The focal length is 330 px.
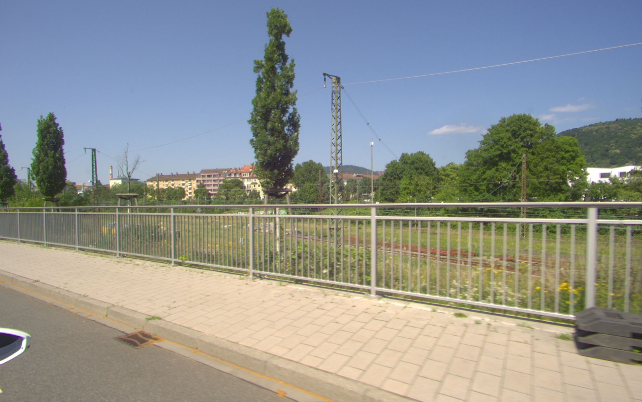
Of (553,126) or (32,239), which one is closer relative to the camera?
(32,239)

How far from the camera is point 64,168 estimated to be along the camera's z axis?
16.1 m

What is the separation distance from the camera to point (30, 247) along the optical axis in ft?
36.0

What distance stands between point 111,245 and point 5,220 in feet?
26.1

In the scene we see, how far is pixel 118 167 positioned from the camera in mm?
11712

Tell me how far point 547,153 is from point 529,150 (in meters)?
6.74

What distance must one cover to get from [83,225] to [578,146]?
8296cm

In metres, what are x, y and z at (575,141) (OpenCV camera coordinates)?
(51.61, -12.90, 66.75)

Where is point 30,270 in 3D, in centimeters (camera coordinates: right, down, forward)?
(-642, 135, 725)

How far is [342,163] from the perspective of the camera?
22375 millimetres

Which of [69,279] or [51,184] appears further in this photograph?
[51,184]

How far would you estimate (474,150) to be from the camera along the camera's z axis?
2997 inches

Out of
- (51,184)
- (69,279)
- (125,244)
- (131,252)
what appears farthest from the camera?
(51,184)

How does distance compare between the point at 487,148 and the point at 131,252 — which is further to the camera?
the point at 487,148

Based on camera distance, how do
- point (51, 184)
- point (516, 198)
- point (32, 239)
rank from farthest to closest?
point (516, 198)
point (51, 184)
point (32, 239)

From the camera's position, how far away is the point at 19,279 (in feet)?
21.7

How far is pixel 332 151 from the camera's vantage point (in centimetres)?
2206

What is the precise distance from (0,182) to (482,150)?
84.5m

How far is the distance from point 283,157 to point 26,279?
571 cm

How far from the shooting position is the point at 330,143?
2204 cm

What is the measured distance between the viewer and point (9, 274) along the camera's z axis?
23.0ft

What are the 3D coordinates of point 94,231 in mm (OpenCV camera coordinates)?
(-6555, 669, 9473)

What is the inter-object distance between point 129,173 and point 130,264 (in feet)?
18.6
